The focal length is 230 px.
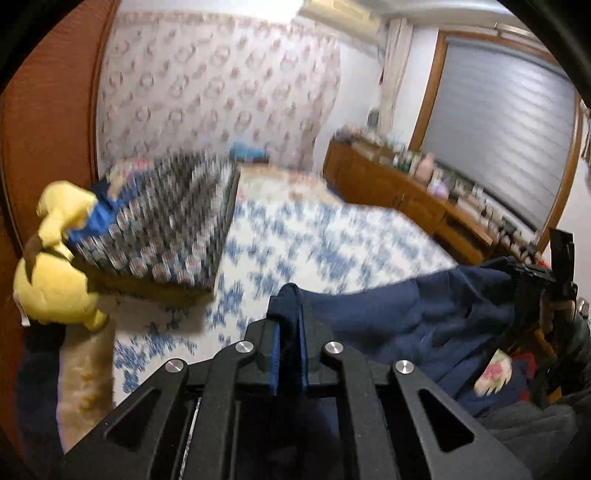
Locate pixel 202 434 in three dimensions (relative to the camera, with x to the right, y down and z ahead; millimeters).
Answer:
(-20, 43, 37)

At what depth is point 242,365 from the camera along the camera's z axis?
0.068 metres

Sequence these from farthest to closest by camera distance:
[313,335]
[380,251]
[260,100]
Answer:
[260,100], [380,251], [313,335]

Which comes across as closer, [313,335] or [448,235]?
[313,335]

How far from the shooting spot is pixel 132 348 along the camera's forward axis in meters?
0.169

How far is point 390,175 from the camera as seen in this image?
1553mm

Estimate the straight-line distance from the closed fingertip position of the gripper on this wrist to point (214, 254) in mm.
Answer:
126

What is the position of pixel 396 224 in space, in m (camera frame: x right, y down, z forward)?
(0.280, -0.063, 0.558)

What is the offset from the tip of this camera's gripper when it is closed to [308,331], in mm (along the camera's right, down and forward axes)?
(7, -4, -50)

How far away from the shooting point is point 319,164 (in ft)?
7.624

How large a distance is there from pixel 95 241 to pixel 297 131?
7.089ft

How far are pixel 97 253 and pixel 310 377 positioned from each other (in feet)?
0.701

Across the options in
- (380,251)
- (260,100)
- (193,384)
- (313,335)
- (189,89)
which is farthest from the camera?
(260,100)

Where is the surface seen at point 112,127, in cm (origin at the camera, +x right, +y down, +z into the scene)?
(-154.4, -104.8, 131.4)

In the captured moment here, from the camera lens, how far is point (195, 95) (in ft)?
4.853

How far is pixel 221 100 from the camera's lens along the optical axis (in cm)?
160.1

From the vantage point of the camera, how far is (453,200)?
1.375 meters

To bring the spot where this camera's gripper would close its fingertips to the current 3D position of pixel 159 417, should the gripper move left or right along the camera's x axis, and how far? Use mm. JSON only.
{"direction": "left", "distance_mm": 34}

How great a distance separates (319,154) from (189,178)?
2181 millimetres

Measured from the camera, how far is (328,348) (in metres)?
0.071

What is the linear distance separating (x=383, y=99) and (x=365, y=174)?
0.906 m

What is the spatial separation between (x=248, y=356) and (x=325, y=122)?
242.2 cm

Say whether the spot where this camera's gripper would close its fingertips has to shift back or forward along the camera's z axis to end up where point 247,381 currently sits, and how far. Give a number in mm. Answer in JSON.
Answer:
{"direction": "back", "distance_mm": 68}

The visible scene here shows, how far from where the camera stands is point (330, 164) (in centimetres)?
226.0

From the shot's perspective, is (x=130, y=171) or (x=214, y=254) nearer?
(x=214, y=254)

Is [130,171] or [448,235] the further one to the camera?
[448,235]

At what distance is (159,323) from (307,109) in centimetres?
221.5
